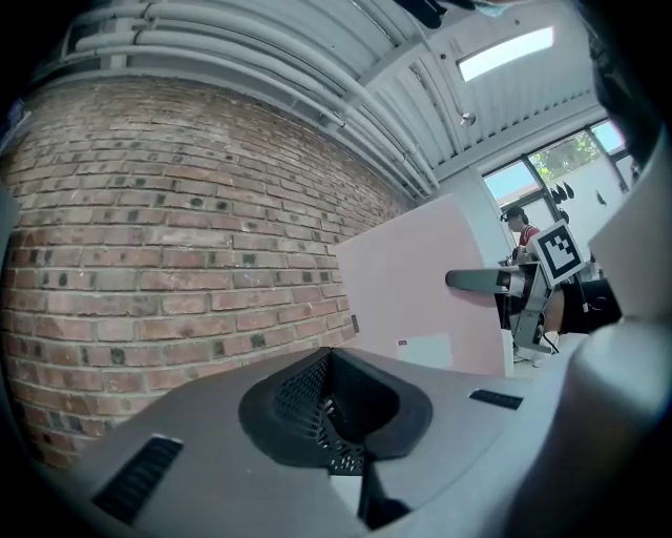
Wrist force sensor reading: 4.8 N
Prompt: Along the viewing direction, how far away is the spot at pixel (x=420, y=294), in cm? Roughly is fine.
Response: 23 cm

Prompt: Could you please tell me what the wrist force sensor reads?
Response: The wrist force sensor reads 4.8 N.

Prompt: What is the depth value of pixel (x=333, y=291), in cm? Roughly is fine.
Response: 63 cm

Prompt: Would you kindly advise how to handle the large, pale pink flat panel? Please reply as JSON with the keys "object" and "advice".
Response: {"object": "large pale pink flat panel", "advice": "Approach it slowly, hold it gently but securely, and avoid bending it or knocking it against the wall."}

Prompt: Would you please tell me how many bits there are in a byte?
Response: There are eight bits in a byte.

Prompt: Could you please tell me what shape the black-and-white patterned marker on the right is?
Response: The marker is square.

Prompt: From the spot at pixel (x=420, y=294), how far is pixel (x=333, y=285), in cm? Roughly is fine.
Response: 44 cm

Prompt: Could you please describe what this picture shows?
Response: A fisheye view of an indoor space shows a brick wall on the left, white pipes along the ceiling, a pale pink panel in the middle, grey and black equipment in the foreground, and a person in a dark cap near the windows on the right.

